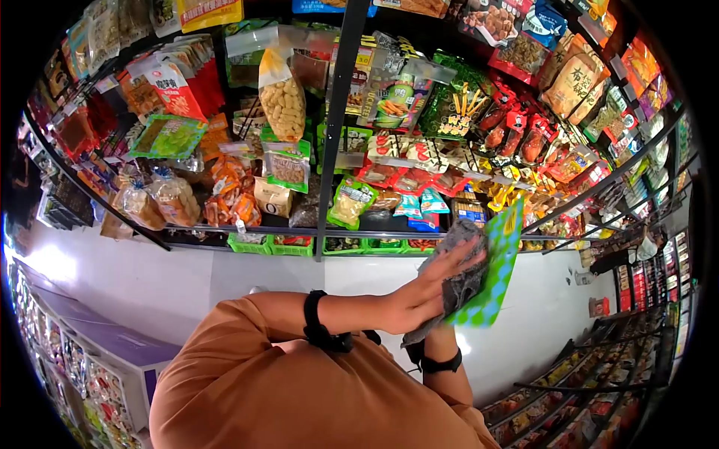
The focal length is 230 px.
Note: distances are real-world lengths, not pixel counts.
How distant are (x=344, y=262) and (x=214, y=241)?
3.019 ft

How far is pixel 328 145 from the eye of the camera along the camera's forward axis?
47.6 centimetres

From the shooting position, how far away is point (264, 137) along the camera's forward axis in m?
0.600

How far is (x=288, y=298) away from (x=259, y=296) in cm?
4.7

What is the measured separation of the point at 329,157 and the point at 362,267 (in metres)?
1.441

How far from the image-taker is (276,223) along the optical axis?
3.432 feet

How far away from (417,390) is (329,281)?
50.46 inches

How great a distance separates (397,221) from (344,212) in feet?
0.939

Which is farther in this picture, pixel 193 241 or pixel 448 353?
pixel 193 241

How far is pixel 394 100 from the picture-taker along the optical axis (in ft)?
1.771

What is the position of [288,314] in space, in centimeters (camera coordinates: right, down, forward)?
(-9.9, 12.8, 31.0)

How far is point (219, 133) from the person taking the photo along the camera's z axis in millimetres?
645

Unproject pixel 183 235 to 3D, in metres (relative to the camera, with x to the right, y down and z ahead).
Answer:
(-1.155, 0.060, 1.232)

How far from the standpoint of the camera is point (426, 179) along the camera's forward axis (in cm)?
78.7

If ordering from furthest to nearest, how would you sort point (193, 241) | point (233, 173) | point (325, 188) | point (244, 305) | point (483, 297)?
point (193, 241) > point (233, 173) > point (325, 188) > point (244, 305) > point (483, 297)

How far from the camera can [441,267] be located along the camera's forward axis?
28.5 cm

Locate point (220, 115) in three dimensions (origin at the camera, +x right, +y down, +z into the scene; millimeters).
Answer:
(-431, -354, 580)

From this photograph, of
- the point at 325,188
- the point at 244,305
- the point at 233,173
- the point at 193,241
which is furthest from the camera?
the point at 193,241

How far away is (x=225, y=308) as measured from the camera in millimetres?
290

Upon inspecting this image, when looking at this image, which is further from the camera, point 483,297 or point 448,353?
point 448,353

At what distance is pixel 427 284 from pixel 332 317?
13.5 cm

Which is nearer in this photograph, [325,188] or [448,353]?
[448,353]

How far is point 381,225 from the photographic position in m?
1.143
